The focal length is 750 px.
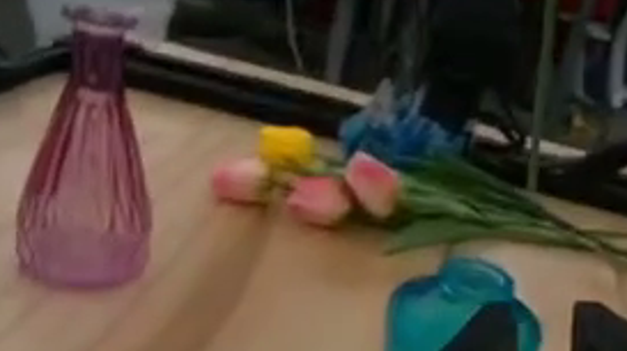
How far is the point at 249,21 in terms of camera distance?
3.546 meters

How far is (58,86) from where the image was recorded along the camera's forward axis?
73.8 cm

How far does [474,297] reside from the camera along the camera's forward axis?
30.9 cm

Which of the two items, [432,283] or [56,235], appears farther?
[56,235]

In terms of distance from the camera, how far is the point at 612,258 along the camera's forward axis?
1.930 feet

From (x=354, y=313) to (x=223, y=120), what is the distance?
12.93 inches

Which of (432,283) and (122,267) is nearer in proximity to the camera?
(432,283)

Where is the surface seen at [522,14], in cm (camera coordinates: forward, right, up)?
(65.6, 18.8, 14.6)

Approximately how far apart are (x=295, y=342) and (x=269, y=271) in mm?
78

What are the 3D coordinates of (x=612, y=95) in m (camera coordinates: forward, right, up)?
(3.009, 1.264, 0.349)

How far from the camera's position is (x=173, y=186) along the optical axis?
1.909 ft

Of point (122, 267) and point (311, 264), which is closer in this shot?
point (122, 267)

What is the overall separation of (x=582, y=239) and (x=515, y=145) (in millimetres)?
158

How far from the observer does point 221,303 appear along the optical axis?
1.463 ft

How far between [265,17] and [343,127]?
2940 millimetres

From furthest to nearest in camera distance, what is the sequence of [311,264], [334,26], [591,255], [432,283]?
1. [334,26]
2. [591,255]
3. [311,264]
4. [432,283]

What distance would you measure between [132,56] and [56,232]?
41.2 centimetres

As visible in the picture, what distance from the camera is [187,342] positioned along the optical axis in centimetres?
40.6

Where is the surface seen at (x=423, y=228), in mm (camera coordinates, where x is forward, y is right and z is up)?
(570, 85, -41)

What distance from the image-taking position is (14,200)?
0.522 m

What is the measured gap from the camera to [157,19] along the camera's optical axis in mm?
2582

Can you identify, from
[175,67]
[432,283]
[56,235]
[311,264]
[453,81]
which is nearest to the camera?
[432,283]

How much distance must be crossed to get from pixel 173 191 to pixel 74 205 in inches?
6.05
